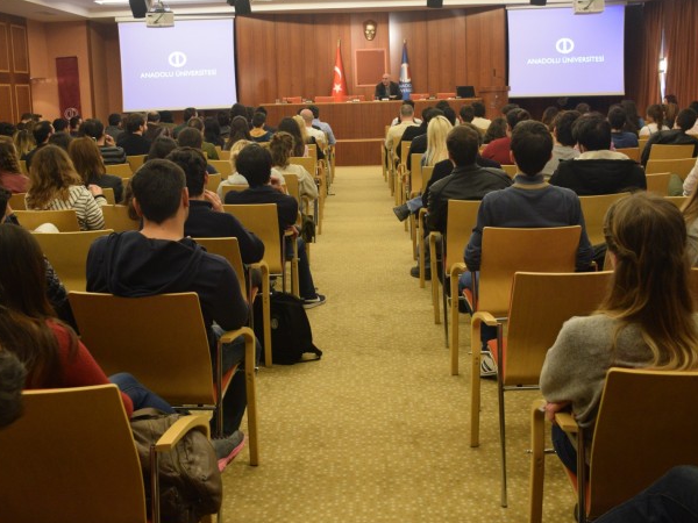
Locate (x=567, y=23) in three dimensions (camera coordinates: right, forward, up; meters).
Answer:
(4.30, 17.54, 4.69)

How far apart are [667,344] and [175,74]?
17.0m

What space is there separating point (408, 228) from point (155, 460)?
7085 millimetres

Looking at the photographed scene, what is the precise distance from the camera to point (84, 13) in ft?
57.7

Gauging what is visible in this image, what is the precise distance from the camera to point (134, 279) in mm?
2958

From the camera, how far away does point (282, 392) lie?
14.7 feet

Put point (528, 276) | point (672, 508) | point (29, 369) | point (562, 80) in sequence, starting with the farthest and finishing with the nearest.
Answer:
1. point (562, 80)
2. point (528, 276)
3. point (29, 369)
4. point (672, 508)

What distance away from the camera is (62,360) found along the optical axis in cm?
221

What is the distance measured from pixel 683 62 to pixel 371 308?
12504 millimetres

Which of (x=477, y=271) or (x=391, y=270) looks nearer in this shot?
(x=477, y=271)

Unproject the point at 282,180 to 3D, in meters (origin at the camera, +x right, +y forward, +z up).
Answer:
(-0.47, 6.23, 0.57)

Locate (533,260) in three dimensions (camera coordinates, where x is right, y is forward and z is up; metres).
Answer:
(0.80, 3.87, 0.00)

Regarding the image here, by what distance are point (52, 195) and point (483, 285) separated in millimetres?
2564

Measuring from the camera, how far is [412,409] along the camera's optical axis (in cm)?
418

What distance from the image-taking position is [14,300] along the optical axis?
7.24ft

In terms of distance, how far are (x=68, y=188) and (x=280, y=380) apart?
66.1 inches

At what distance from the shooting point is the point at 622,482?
7.05ft

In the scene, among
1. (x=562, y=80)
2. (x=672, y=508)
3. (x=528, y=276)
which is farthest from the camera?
(x=562, y=80)

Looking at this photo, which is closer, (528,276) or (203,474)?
(203,474)

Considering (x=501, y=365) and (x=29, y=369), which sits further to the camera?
(x=501, y=365)

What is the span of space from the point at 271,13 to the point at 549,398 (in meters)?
16.9

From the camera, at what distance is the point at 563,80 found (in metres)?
17.7

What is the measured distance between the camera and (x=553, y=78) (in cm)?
1775
